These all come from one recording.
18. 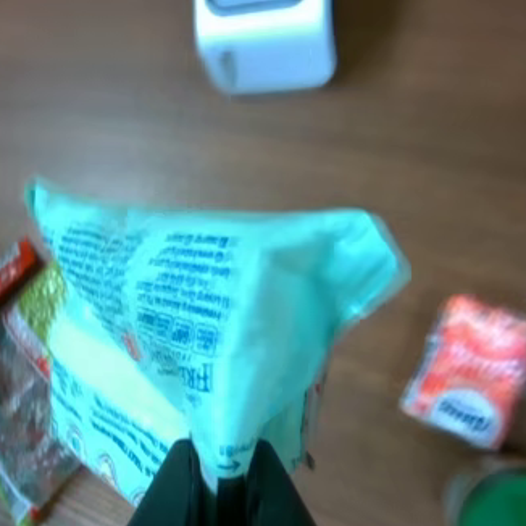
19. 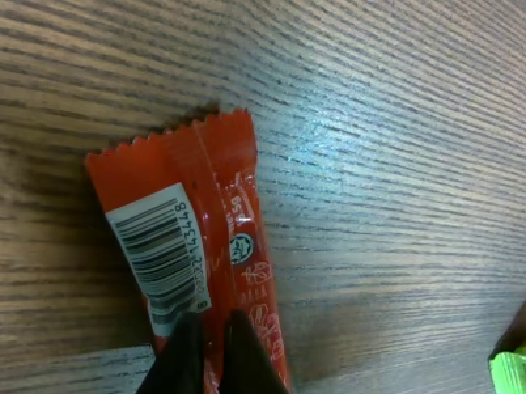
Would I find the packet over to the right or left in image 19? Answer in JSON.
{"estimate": "left"}

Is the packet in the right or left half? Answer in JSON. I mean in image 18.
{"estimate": "right"}

